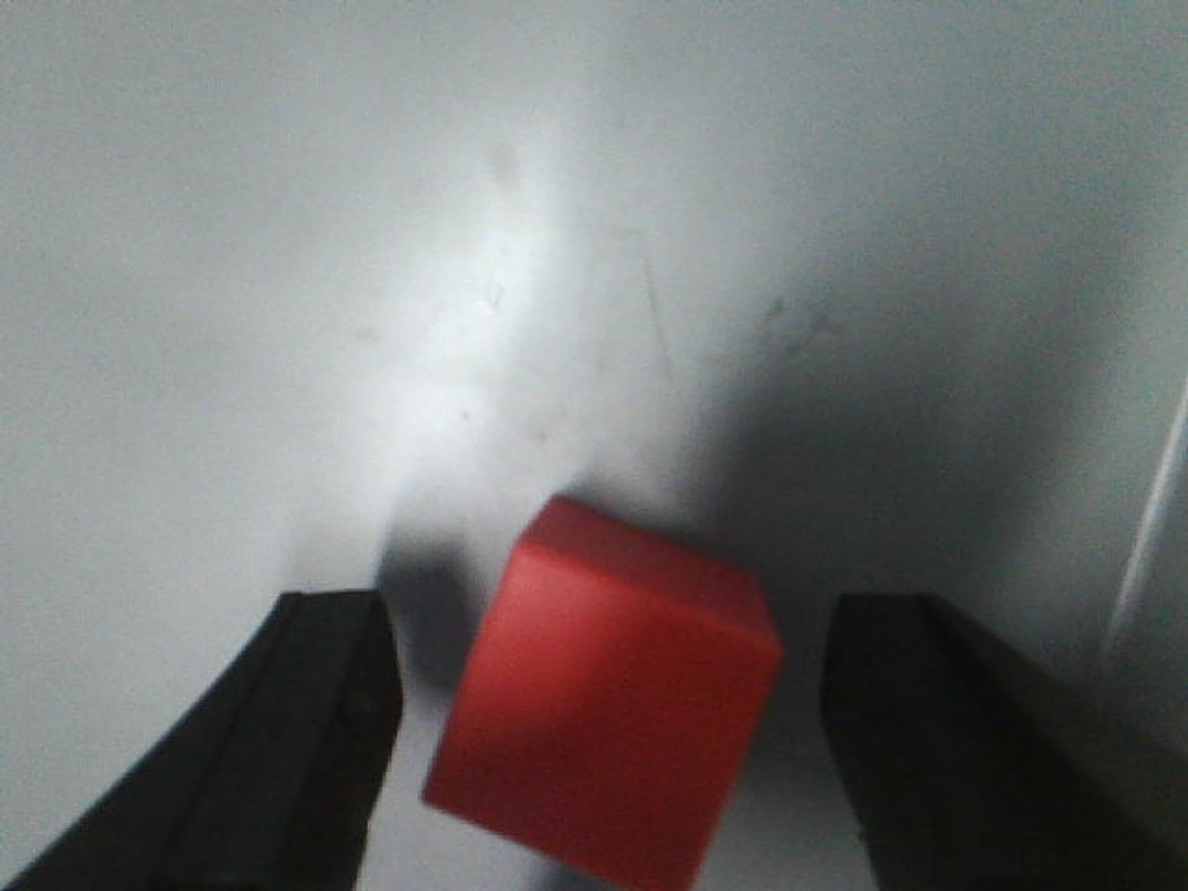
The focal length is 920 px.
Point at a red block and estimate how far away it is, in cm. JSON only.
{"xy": [624, 658], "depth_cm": 10.7}
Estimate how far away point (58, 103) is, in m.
0.162
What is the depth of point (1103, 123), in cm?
14.0
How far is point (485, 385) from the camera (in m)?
0.152
